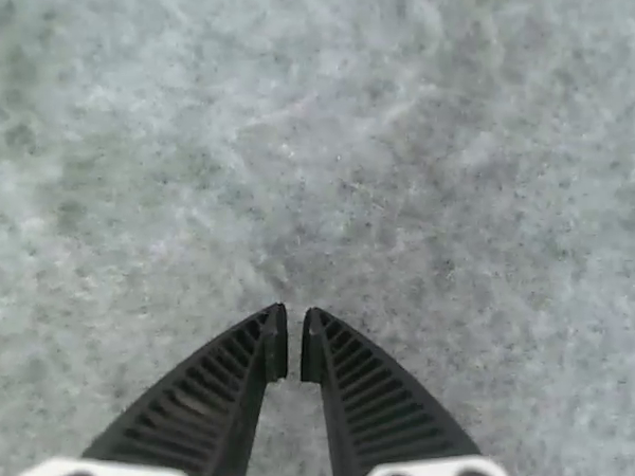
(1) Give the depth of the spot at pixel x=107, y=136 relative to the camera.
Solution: 131 millimetres
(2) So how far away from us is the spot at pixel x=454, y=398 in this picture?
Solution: 141 millimetres
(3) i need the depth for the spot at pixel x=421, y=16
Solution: 143 millimetres
